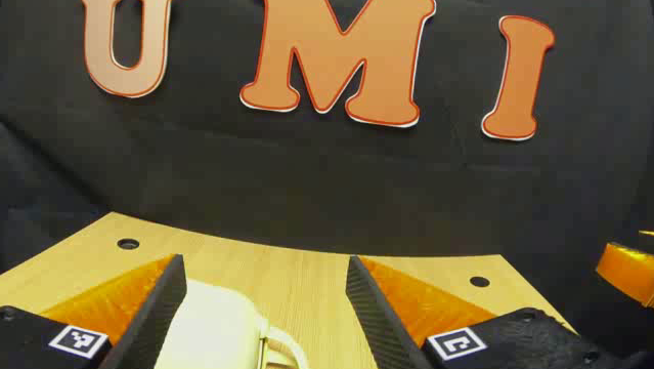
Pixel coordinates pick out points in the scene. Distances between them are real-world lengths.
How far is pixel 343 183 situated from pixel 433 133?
24.6 cm

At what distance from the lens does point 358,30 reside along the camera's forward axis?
0.595 meters

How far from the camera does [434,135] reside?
0.721 metres

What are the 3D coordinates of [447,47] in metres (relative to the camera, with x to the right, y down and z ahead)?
(0.277, -0.318, 0.624)

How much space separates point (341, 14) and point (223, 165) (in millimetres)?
468

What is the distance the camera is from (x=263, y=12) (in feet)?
1.858

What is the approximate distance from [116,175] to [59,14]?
541mm

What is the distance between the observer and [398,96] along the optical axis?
2.197 feet

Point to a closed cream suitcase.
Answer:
(215,359)

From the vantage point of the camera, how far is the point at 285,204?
79.6cm

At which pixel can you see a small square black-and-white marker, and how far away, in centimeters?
(77,339), 6.6 centimeters

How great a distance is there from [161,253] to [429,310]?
767 millimetres

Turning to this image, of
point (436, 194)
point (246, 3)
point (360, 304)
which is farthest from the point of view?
point (436, 194)

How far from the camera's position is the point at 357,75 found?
0.648 m

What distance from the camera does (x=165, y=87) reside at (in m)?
0.645

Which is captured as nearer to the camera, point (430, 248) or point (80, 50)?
point (80, 50)

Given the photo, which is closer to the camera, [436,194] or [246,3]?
[246,3]

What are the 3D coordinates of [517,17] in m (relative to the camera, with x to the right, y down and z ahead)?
(0.445, -0.373, 0.547)

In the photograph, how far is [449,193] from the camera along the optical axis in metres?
0.787
